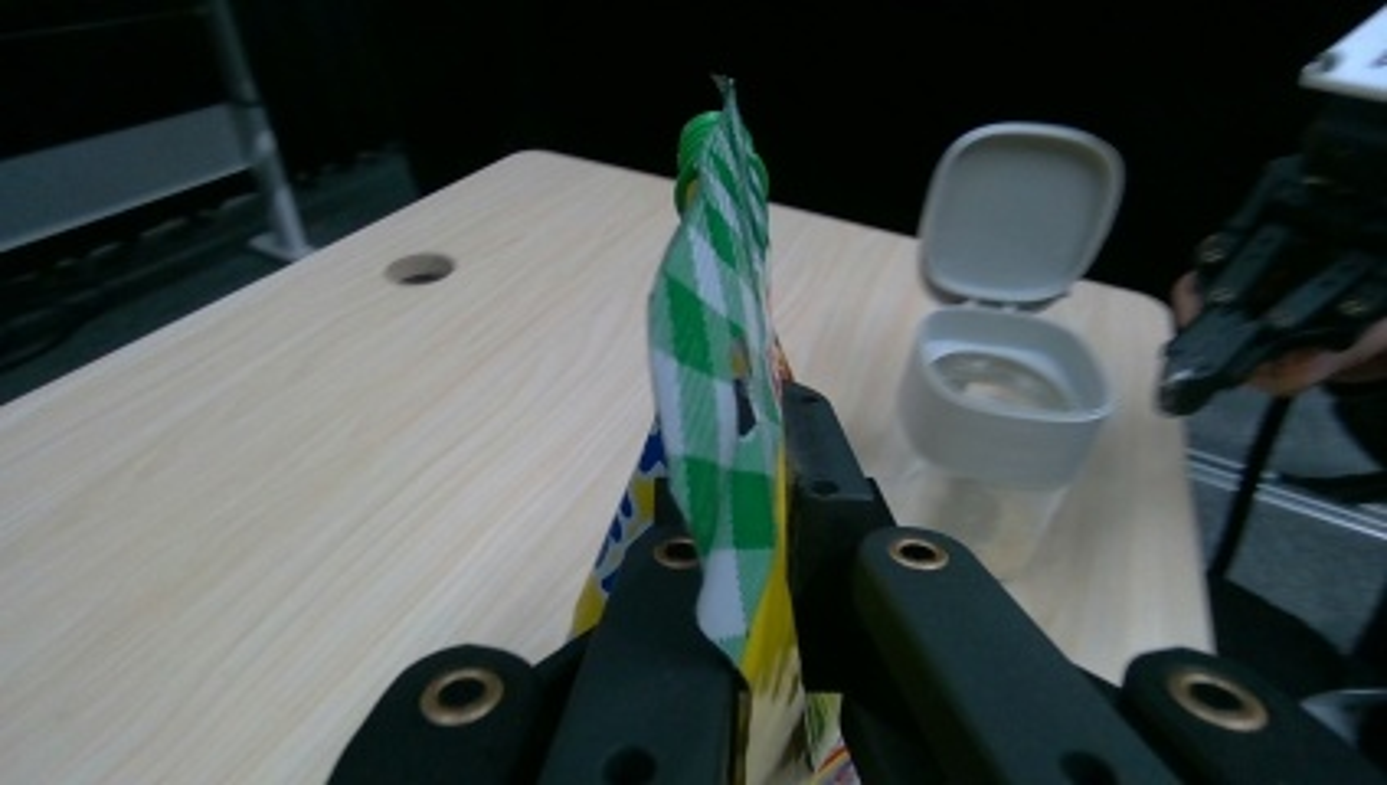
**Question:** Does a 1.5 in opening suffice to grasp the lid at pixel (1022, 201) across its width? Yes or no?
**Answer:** no

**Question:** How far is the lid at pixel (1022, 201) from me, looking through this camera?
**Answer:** Roughly 30.3 cm from the viewpoint.

